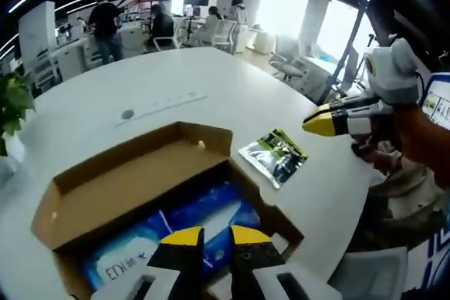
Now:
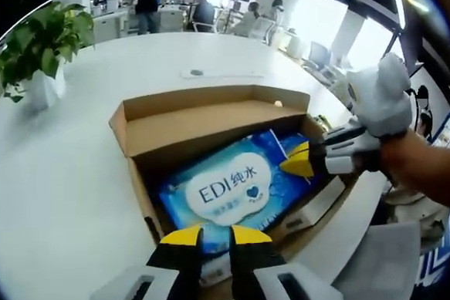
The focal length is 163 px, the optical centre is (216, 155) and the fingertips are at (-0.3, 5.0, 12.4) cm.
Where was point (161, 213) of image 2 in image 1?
[87, 286]
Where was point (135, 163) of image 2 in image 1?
[58, 254]
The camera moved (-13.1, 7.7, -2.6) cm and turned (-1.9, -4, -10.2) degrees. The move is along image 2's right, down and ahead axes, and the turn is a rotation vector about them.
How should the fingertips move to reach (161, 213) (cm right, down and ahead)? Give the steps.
Same point in image 1: (87, 286)
Lens distortion: too large to triangulate
Depth: about 19.0 cm
Right of the camera: about -7.0 cm
Down from the camera: about 7.4 cm
From the fingertips = (right, down, depth) - fingertips = (-7.0, 7.4, 19.0) - (-0.3, 5.0, 12.4) = (-6.7, 2.4, 6.6) cm
Between the fingers? no
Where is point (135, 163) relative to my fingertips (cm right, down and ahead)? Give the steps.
Same point in image 1: (58, 254)
Lens distortion: too large to triangulate
Depth: about 15.0 cm
Right of the camera: about -8.2 cm
Down from the camera: about 0.9 cm
From the fingertips = (right, down, depth) - fingertips = (-8.2, 0.9, 15.0) - (-0.3, 5.0, 12.4) = (-7.9, -4.1, 2.6) cm
Between the fingers? no
